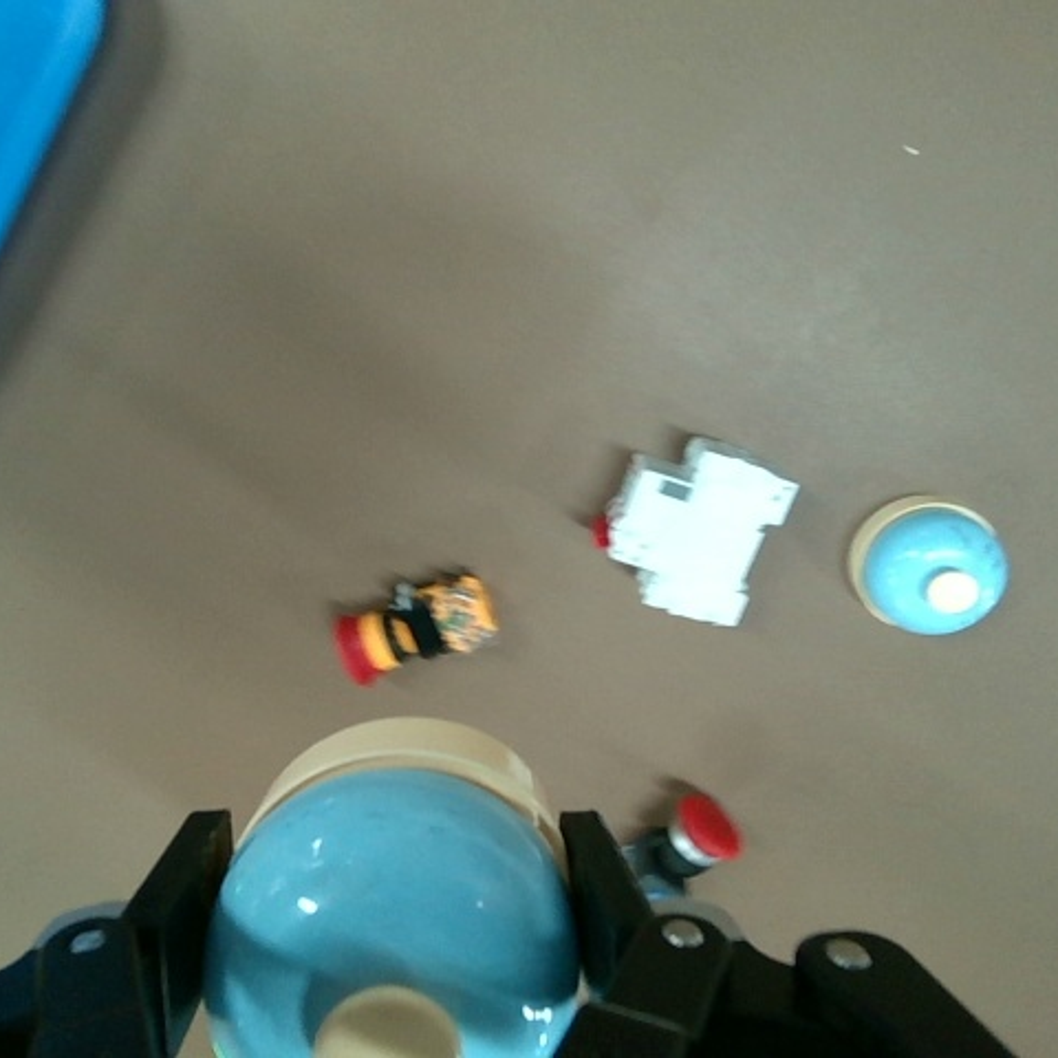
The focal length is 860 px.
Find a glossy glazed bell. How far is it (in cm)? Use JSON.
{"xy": [391, 918], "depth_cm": 11.7}
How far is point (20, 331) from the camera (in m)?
0.427
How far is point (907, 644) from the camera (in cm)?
42.2
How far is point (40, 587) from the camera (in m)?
0.473
